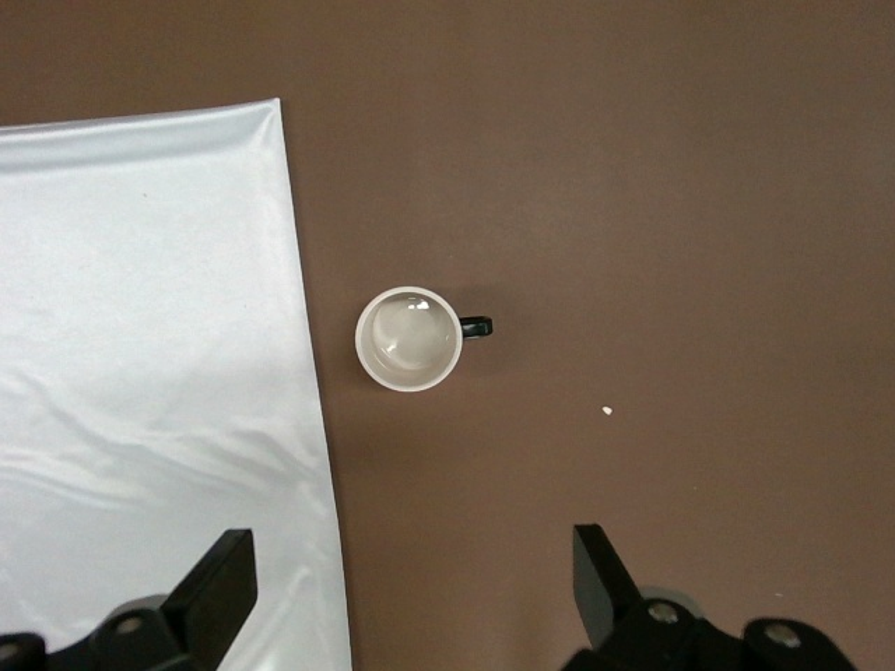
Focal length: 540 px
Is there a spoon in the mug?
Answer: No, there isn't.
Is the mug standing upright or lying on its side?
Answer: Standing upright
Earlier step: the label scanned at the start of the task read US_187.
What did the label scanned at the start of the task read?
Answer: The label read US_187.
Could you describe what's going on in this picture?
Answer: A mug with a pale inside and a black handle sits on a plain brown surface, seen from above. A shiny white cloth covers the left side, and a small white speck lies to the right of the mug. Two black gripper fingers reach in from the bottom edge.
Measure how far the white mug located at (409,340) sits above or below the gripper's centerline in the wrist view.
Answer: Moving 10 millimeters up aligns it.
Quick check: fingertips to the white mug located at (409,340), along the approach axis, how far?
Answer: That'd be 408 millimeters.
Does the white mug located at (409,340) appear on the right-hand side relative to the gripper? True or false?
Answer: false
